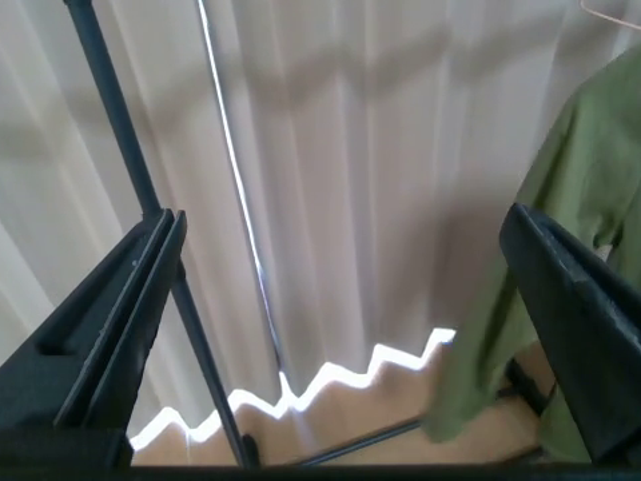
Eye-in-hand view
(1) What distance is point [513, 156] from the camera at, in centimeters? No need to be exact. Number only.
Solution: 84
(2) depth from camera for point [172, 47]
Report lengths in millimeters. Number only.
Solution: 554
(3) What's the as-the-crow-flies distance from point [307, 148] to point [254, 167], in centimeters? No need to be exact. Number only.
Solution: 9
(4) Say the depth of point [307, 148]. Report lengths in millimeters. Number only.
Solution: 704
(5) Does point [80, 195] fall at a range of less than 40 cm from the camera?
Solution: no
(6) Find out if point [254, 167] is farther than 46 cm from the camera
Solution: yes
